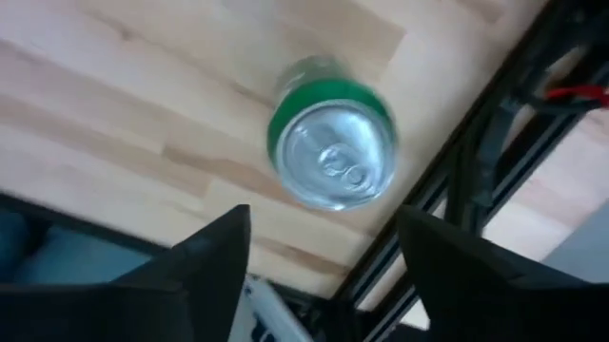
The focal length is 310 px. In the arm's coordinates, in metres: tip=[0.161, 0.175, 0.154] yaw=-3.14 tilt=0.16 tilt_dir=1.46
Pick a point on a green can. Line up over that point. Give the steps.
Green can: at (331, 143)
Where the gripper would land: (327, 171)
Gap right in the picture ≈ 0.001 m
Gap up in the picture ≈ 0.012 m
Picture right, in the arm's axes = (cos(yaw), sin(yaw)) = (cos(-3.14), sin(-3.14)) = (-1.000, -0.002)
Picture up, in the arm's axes = (-sin(yaw), cos(yaw)) = (0.002, -1.000)
Move = gap right × picture right + gap up × picture up = 0.001 × (-1.000, -0.002) + 0.012 × (0.002, -1.000) = (-0.001, -0.012) m
Target = tip + move = (0.161, 0.175) + (-0.001, -0.012) = (0.160, 0.163) m
Distance to move = √((-0.001)² + (-0.012)²) = 0.012 m
Lined up before moving (within 0.02 m)? 0.012 < 0.02, so yes
